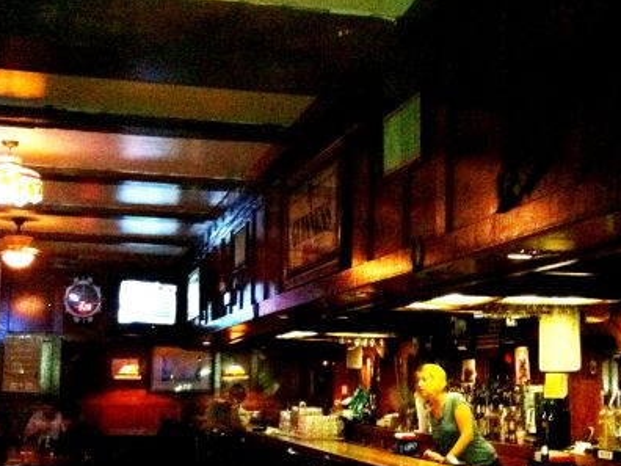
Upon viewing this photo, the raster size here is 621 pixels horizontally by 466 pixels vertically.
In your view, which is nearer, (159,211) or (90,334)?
(159,211)

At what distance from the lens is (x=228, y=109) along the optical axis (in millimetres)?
7052

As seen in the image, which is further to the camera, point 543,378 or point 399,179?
point 543,378

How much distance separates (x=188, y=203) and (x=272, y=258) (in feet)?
7.66

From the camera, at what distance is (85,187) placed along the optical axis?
9702 millimetres

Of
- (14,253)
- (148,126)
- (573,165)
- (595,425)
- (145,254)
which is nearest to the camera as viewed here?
(573,165)

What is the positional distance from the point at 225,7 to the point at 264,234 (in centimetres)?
414

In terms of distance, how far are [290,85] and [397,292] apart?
1.40 metres

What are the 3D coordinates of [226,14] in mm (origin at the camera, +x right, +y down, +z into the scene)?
(-422, -1098, 4939)

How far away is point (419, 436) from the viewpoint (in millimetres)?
10424

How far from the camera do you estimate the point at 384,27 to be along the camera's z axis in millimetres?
5190

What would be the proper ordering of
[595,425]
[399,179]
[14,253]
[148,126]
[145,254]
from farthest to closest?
1. [145,254]
2. [14,253]
3. [595,425]
4. [148,126]
5. [399,179]

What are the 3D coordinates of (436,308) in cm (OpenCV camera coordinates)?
(93, 56, 721)

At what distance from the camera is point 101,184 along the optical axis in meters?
9.40

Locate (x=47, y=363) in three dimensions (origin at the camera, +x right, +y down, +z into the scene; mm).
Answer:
(-4121, 2043, 15443)

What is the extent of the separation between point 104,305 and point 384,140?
423 inches

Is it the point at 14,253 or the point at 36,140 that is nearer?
the point at 36,140

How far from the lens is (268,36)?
16.5ft

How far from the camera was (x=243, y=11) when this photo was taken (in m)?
4.95

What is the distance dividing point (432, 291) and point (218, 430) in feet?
24.7

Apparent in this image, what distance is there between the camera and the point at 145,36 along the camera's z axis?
16.1 feet

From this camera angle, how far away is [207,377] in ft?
54.3

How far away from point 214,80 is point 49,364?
1091cm
